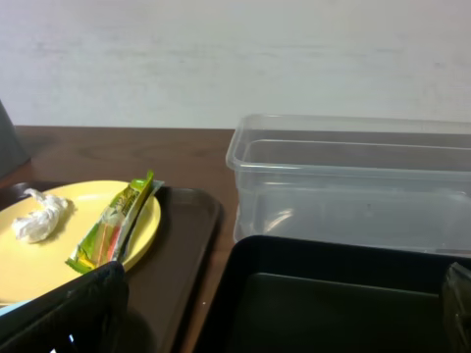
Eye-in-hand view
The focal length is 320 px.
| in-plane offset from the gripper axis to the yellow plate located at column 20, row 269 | 25.1 centimetres left; 13.7 centimetres down |
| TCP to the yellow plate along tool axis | 16.4 centimetres |
